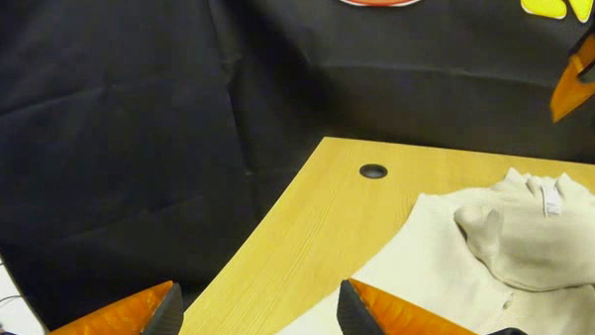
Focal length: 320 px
* **farthest of the surface at x=299, y=119 and the surface at x=51, y=70:** The surface at x=299, y=119.
* **more remote of the surface at x=147, y=308 and the surface at x=398, y=237:** The surface at x=398, y=237.
* **the surface at x=451, y=268 camera distance:** 32.5 centimeters.
* **proximity winner the surface at x=271, y=275 vs the surface at x=121, y=88:** The surface at x=271, y=275.
